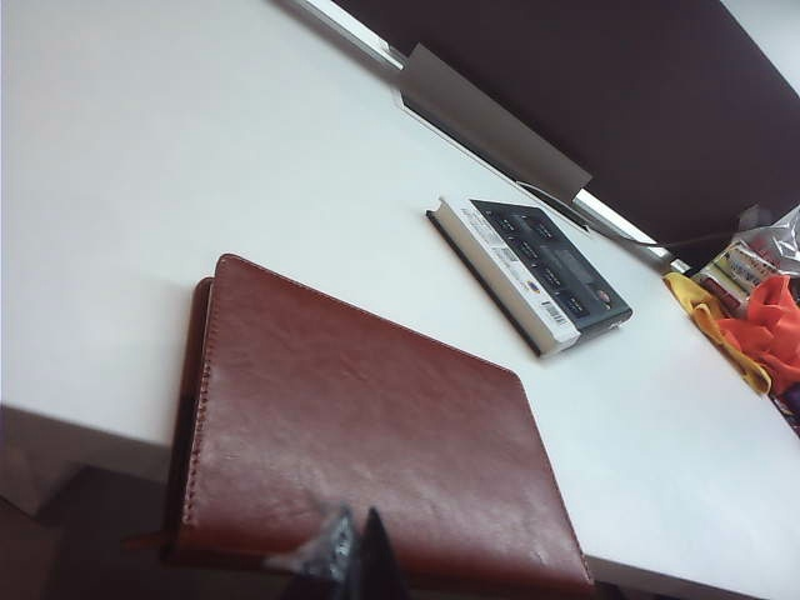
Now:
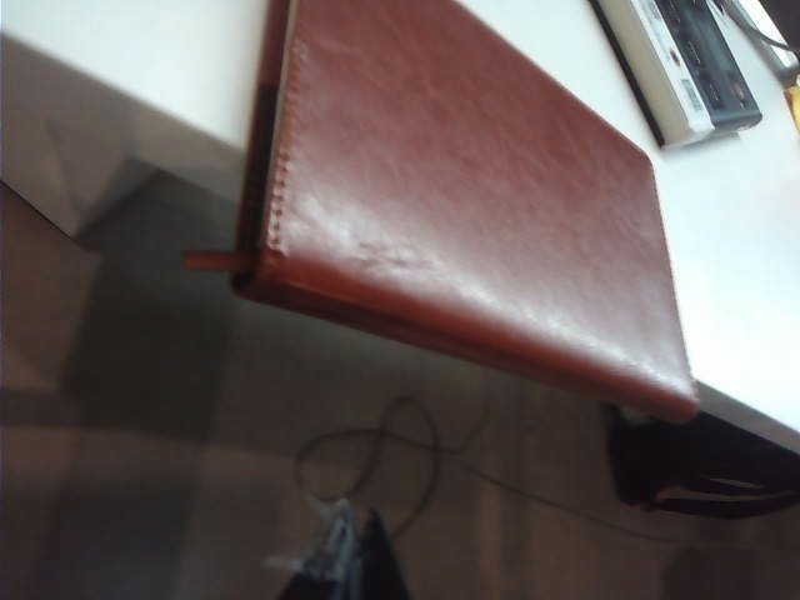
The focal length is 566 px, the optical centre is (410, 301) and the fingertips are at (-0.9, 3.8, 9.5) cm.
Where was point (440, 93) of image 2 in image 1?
[322, 372]
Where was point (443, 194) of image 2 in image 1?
[329, 449]
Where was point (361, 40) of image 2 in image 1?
[256, 350]
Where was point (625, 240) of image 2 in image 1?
[502, 449]
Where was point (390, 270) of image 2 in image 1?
[285, 521]
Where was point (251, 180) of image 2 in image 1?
[175, 470]
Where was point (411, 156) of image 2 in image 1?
[300, 425]
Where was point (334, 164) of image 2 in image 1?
[236, 448]
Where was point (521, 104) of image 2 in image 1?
[391, 361]
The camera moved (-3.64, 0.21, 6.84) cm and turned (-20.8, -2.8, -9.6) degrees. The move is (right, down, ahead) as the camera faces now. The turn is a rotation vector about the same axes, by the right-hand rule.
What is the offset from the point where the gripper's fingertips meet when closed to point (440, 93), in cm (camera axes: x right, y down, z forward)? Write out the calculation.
Same point in image 1: (322, 372)
Lens distortion: small
With the camera's turn undone = (322, 372) rotated by (20.8, 2.8, 9.6) degrees = (355, 151)
Parallax in x = 355 − 440 = -85 px
Pixels from centre = 355 − 410 = -55 px
Depth = (focal length × move right − pixels from centre × move ahead) / parallax = (566 × (-3.64) − (-55) × 6.84) / (-85) = (-2060.24 − (-376.2)) / (-85) = -1684.04 / (-85) = 19.8 cm
Right of the camera = (x − centre x) × depth / focal length = (440 − 410) × 19.8 / 566 = 1.0 cm
Down from the camera = (y − centre y) × depth / focal length = (93 − 301) × 19.8 / 566 = -7.3 cm
From the fingertips = (right, down, depth) − fingertips = (1.0, -7.3, 19.8) − (-0.9, 3.8, 9.5) = (1.9, -11.1, 10.3) cm
Between the fingers? no
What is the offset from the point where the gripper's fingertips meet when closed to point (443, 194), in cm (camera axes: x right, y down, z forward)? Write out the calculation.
Same point in image 1: (329, 449)
Lens distortion: small
With the camera's turn undone = (329, 449) rotated by (20.8, 2.8, 9.6) degrees = (353, 228)
Parallax in x = 353 − 443 = -90 px
Pixels from centre = 353 − 410 = -57 px
Depth = (focal length × move right − pixels from centre × move ahead) / parallax = (566 × (-3.64) − (-57) × 6.84) / (-90) = (-2060.24 − (-389.88)) / (-90) = -1670.36 / (-90) = 18.6 cm
Right of the camera = (x − centre x) × depth / focal length = (443 − 410) × 18.6 / 566 = 1.1 cm
Down from the camera = (y − centre y) × depth / focal length = (194 − 301) × 18.6 / 566 = -3.5 cm
From the fingertips = (right, down, depth) − fingertips = (1.1, -3.5, 18.6) − (-0.9, 3.8, 9.5) = (2.0, -7.3, 9.1) cm
Between the fingers? no
